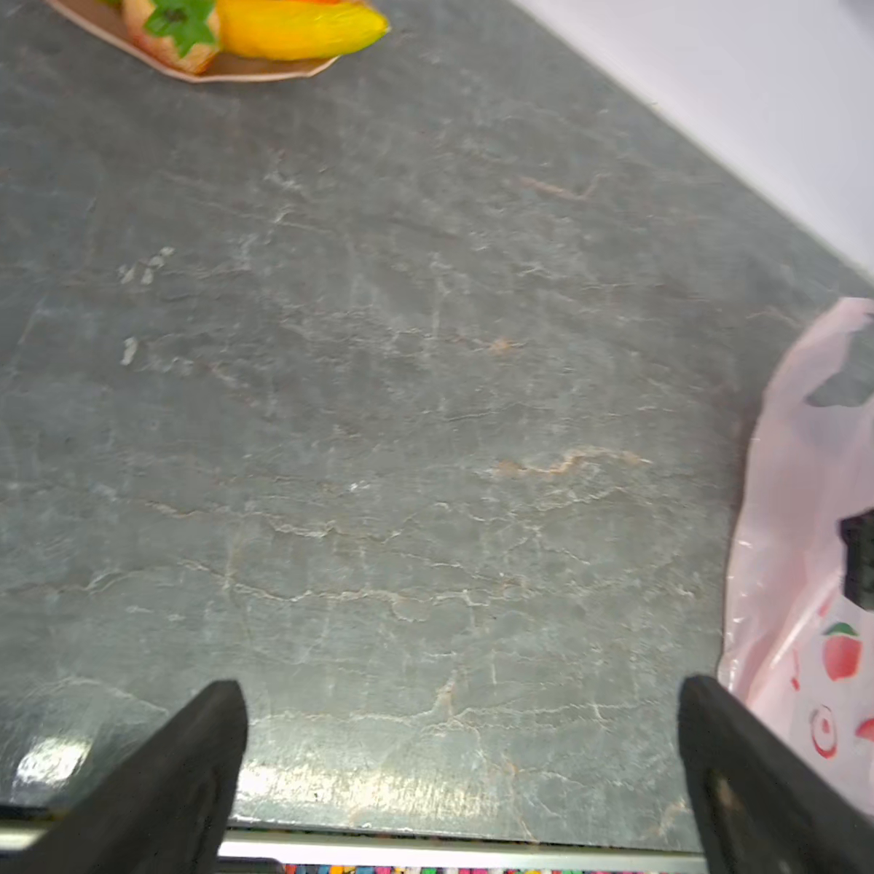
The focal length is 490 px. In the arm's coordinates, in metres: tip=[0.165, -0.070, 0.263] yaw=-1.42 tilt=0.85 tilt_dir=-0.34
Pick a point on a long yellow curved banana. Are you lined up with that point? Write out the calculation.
Long yellow curved banana: pixel (264, 28)
Where the gripper would land if lowered vertically: (262, 611)
Offset right in the picture ≈ -0.037 m
Offset up in the picture ≈ 0.339 m
Picture right, in the arm's axes = (cos(yaw), sin(yaw)) = (cos(-1.42), sin(-1.42)) = (0.150, -0.989)
Picture up, in the arm's axes = (-sin(yaw), cos(yaw)) = (0.989, 0.150)
Move = offset right × picture right + offset up × picture up = -0.037 × (0.150, -0.989) + 0.339 × (0.989, 0.150) = (0.330, 0.087) m
Target = tip + move = (0.165, -0.070) + (0.330, 0.087) = (0.495, 0.017) m
Distance to move = √(0.330² + 0.087²) = 0.341 m
Lined up (within 0.02 m)? 0.341 ≥ 0.02, so no
